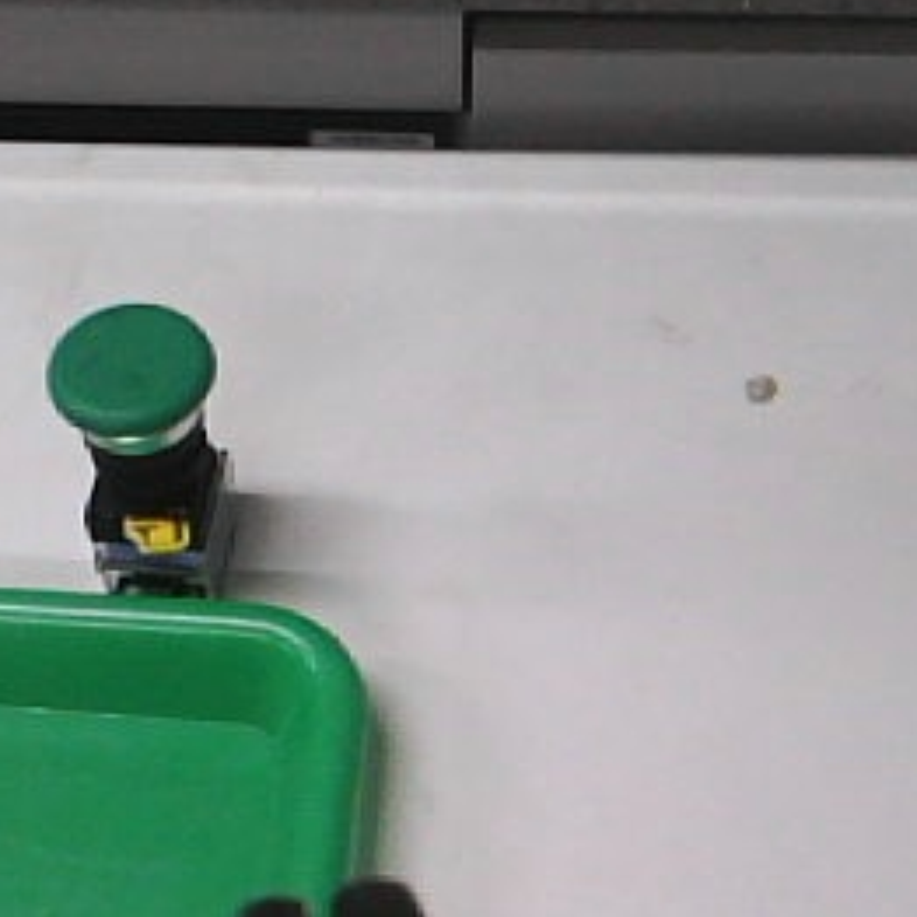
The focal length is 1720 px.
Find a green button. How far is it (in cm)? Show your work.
Position in the image: (131, 369)
Endpoints: (50, 371), (215, 371)
Apparent span = 215 - 50 = 165 px
Real span ≈ 3.7 cm
Depth = focal length · real span / apparent span = 1720 · 3.7 / 165 = 38.6 cm
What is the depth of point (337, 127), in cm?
54.4
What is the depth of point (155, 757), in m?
0.416
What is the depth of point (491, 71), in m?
0.519
